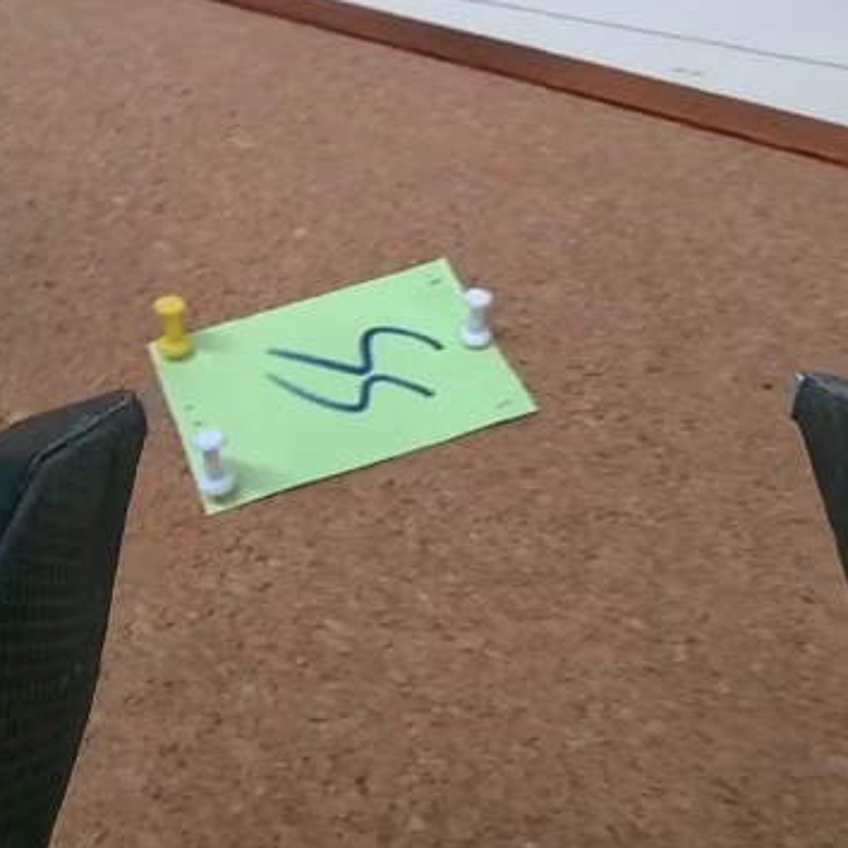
The light green square sticky note at <353, 377> is approximately 6.6 cm in width.
Depth-wise, of the white pushpin at <219, 482> and the yellow pushpin at <178, 346>, the nearer is the white pushpin.
The direct distance between the light green square sticky note at <353, 377> and the yellow pushpin at <178, 346> works out to 4.1 cm.
